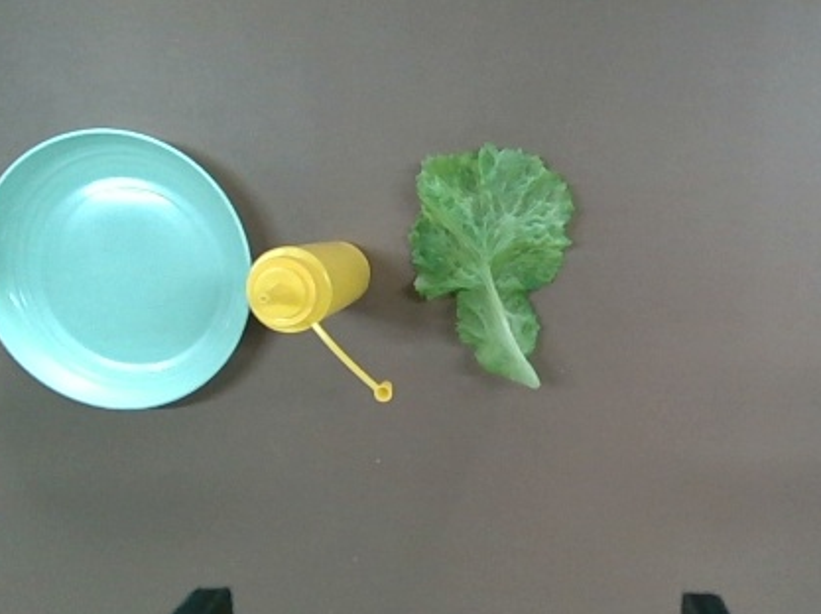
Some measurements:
**Question:** If the yellow squeeze bottle at 298,282 were nudged slightly to the right in the image, would the gap between it and the green lettuce leaf at 491,241 in the photo shrink?
**Answer:** yes

**Question:** If the gripper were lined up over the green lettuce leaf at 491,241 but meant to reach the yellow squeeze bottle at 298,282, which way should it shift in the image, left or right?
**Answer:** left

